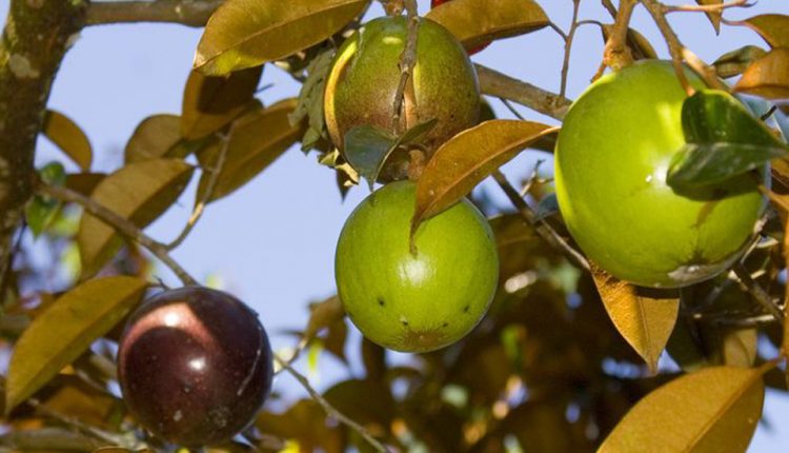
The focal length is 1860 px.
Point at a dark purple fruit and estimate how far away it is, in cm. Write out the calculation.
Position in the image: (194, 366)
Opposite edges: (185, 288), (204, 444)
Span in the image = sqrt((204 - 185)^2 + (444 - 288)^2) = 157 px
Actual span: about 7.4 cm
Depth = focal length * actual span / span in the image = 1860 * 7.4 / 157 = 87.7 cm
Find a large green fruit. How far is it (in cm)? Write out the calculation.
Position in the image: (638, 188)
Opposite edges: (591, 86), (699, 280)
Span in the image = sqrt((699 - 591)^2 + (280 - 86)^2) = 222 px
Actual span: about 7.5 cm
Depth = focal length * actual span / span in the image = 1860 * 7.5 / 222 = 62.8 cm
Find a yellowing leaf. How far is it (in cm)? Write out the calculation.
Position in the image: (470, 162)
Opposite edges: (411, 220), (529, 121)
Span in the image = sqrt((529 - 411)^2 + (220 - 121)^2) = 154 px
Actual span: about 5.7 cm
Depth = focal length * actual span / span in the image = 1860 * 5.7 / 154 = 68.8 cm
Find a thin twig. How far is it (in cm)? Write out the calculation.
Position in the image: (119, 225)
Opposite edges: (39, 183), (197, 282)
Span in the image = sqrt((197 - 39)^2 + (282 - 183)^2) = 186 px
Actual span: about 9.7 cm
Depth = focal length * actual span / span in the image = 1860 * 9.7 / 186 = 97.0 cm
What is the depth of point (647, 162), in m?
0.622
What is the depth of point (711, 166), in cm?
59.8
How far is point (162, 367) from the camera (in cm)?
86.6
